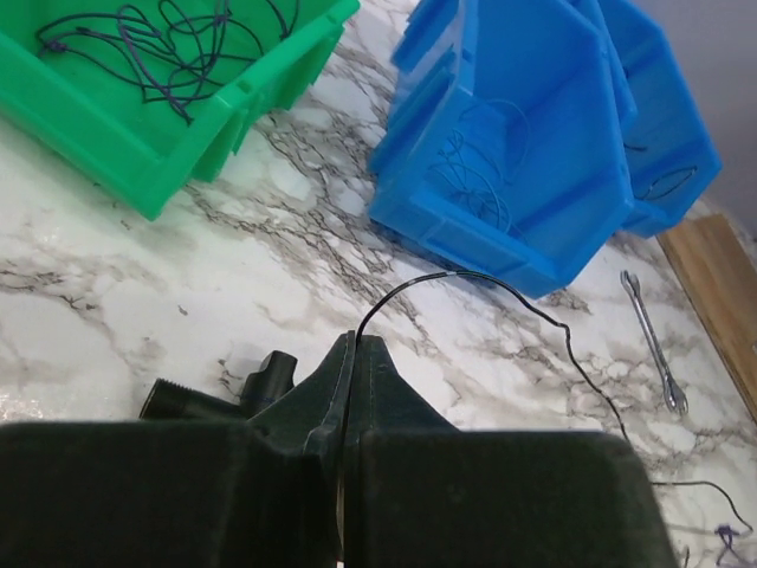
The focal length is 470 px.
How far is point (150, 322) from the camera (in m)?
0.228
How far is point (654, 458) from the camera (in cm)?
40.1
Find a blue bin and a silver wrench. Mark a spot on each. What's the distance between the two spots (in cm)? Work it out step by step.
Blue bin: at (498, 165), depth ≈ 43.3 cm
Silver wrench: at (674, 395), depth ≈ 45.2 cm
Offset across the image ≈ 28.5 cm
Depth offset = 45.2 - 43.3 = 1.9 cm
Total distance = √(offset across the image² + depth offset²) = √(28.5² + 1.9²) = 28.6 cm
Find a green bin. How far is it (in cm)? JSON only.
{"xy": [135, 147], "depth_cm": 20.8}
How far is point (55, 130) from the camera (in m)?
0.206
